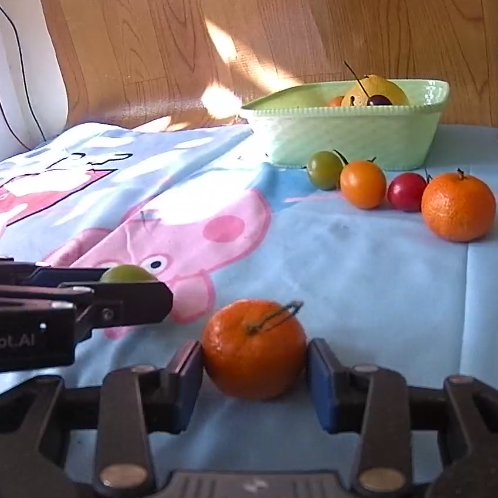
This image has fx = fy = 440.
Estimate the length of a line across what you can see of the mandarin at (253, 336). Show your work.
Actual size ≈ 3.4 cm
Endpoints: (253, 299), (253, 400)
Size in pixels = 400 - 299 = 101 px
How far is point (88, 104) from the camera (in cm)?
71.2
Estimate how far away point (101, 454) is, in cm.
6.2
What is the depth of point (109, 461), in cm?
6.0
